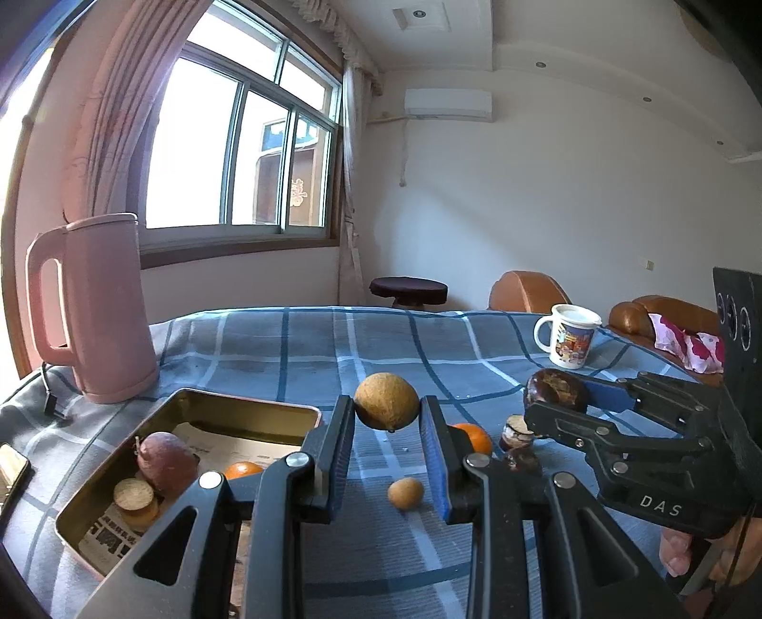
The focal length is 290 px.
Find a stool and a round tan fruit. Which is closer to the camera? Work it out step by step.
Stool: at (408, 288), depth: about 214.2 cm
Round tan fruit: at (386, 401), depth: about 11.1 cm
Comparison: 11.1 < 214.2
Closer to the camera: round tan fruit
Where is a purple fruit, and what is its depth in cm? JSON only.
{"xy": [167, 460], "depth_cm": 14.5}
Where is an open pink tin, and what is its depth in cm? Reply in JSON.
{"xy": [248, 413], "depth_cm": 23.6}
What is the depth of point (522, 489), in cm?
6.7
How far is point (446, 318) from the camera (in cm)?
50.5
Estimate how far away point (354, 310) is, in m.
0.481
